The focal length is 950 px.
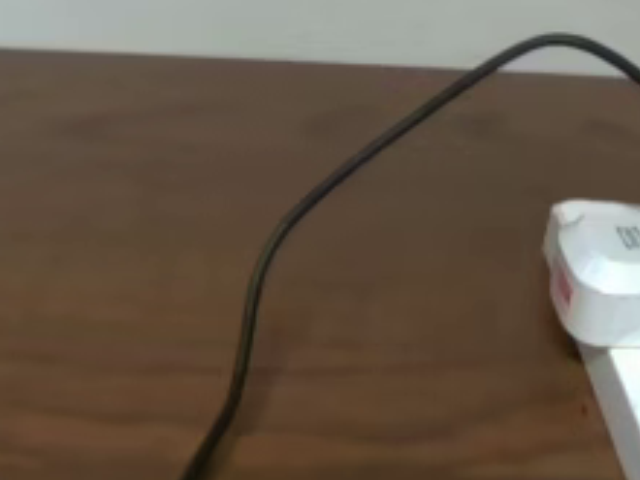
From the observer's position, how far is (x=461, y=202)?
470 millimetres

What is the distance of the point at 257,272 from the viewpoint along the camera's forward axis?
40.2 centimetres

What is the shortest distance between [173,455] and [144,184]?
0.183m

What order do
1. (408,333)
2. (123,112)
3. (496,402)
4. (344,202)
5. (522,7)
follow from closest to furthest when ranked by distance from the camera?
(496,402) < (408,333) < (344,202) < (123,112) < (522,7)

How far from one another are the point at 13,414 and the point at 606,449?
8.23 inches

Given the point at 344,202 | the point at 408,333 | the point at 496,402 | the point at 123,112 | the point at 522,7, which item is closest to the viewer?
the point at 496,402

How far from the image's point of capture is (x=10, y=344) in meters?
0.369

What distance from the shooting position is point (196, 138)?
0.517 metres

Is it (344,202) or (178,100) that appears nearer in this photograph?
(344,202)

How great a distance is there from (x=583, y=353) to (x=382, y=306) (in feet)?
0.278

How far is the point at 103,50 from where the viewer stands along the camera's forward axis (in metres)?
0.617

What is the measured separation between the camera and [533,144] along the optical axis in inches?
20.82

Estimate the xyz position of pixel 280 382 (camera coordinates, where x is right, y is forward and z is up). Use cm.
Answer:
(-1.4, 35.6, -5.3)

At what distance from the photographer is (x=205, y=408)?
0.343 metres

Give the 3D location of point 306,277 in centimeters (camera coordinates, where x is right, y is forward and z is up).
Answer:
(-0.5, 41.4, -1.6)

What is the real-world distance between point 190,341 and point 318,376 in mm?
53

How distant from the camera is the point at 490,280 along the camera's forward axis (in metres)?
0.416

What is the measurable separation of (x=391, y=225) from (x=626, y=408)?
6.36 inches

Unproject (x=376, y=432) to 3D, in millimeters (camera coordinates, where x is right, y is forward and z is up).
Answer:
(21, 336, -68)

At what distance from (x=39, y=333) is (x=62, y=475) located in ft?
0.251

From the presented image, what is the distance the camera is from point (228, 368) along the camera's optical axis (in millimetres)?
361

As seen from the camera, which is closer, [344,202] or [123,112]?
[344,202]
